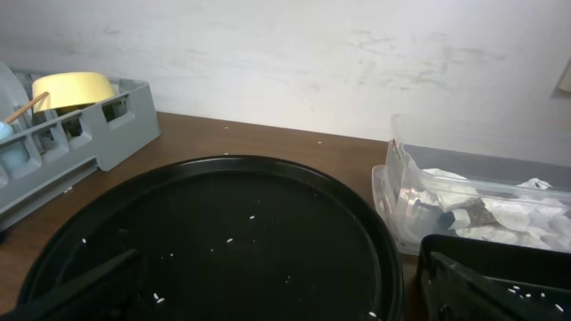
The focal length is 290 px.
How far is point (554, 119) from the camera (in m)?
0.532
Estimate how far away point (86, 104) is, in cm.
43.4
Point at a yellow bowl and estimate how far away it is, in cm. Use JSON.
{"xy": [76, 88], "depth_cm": 42.3}
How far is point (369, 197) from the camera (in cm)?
42.5
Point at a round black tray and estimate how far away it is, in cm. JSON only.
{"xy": [262, 241], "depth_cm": 32.9}
